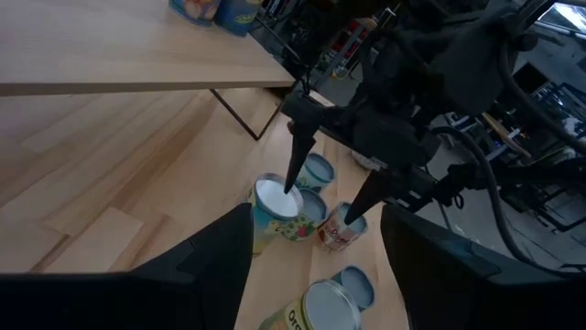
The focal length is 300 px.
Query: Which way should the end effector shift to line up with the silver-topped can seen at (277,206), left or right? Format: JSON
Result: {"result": "left"}
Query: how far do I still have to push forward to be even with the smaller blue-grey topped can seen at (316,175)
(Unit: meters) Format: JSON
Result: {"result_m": 0.343}
